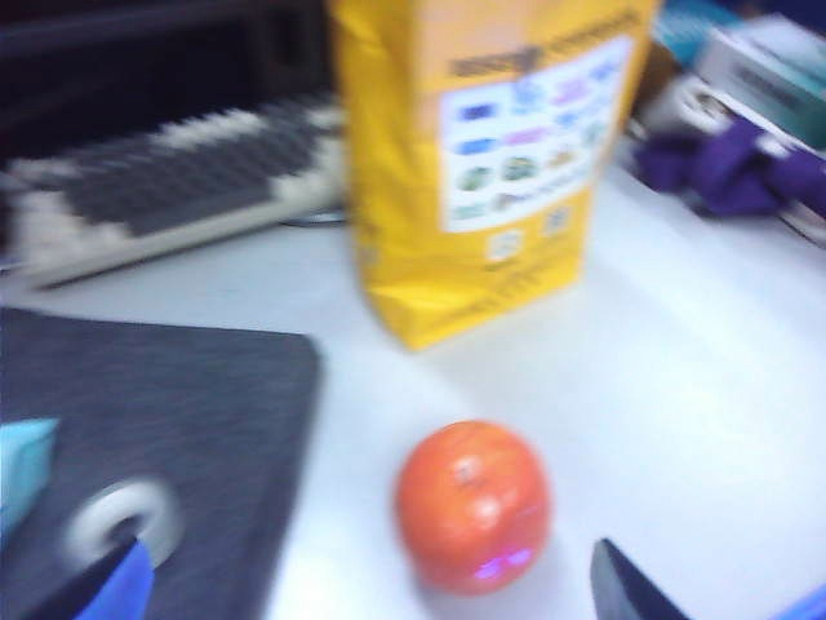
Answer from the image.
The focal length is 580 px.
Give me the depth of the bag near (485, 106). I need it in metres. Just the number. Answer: 0.284
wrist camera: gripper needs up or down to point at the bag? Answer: up
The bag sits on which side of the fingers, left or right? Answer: right
